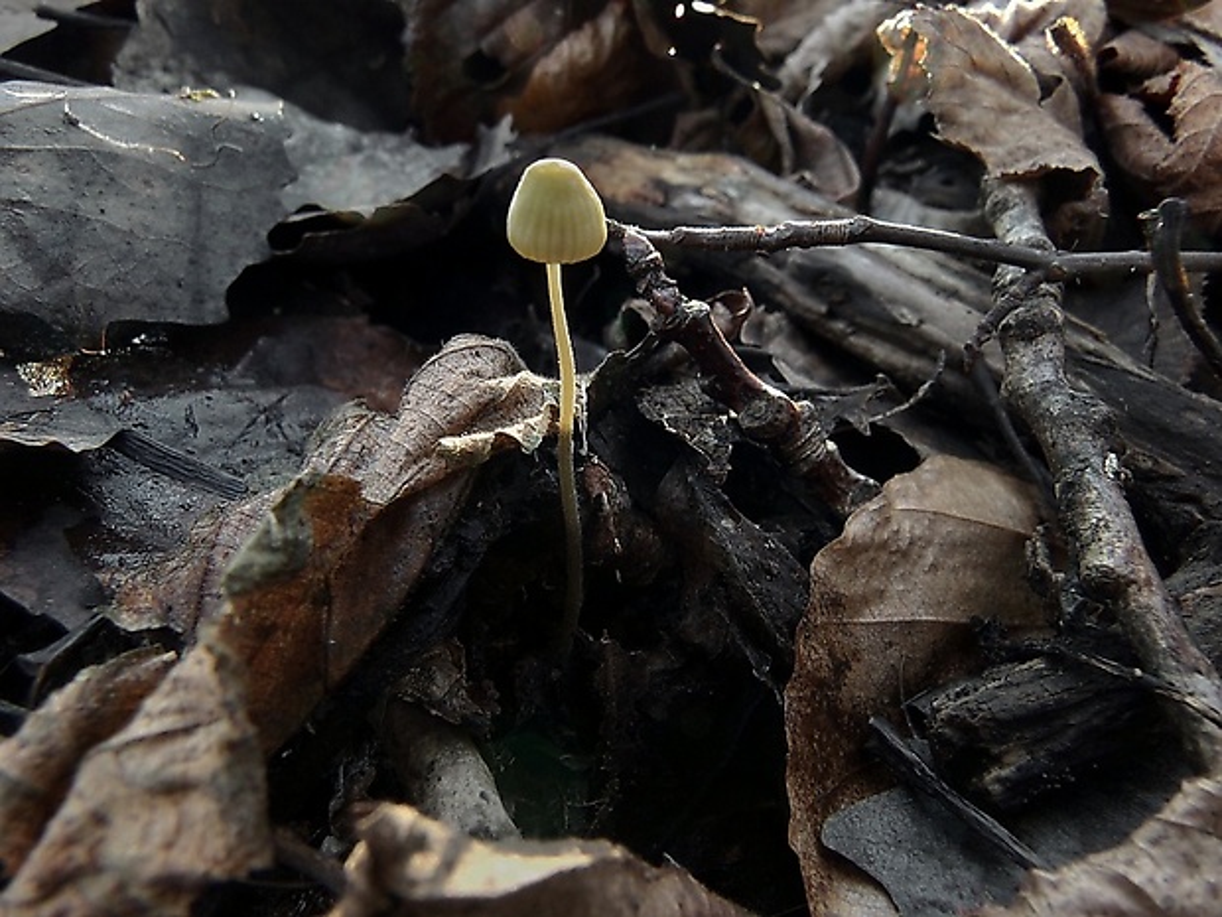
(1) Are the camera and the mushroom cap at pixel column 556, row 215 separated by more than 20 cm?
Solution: No.
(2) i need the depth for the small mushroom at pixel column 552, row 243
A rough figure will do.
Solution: Approx. 15 cm.
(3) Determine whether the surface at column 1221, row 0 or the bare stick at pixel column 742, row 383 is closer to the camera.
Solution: The bare stick at pixel column 742, row 383.
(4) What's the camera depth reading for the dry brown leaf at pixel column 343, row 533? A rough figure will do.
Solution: Approx. 15 cm.
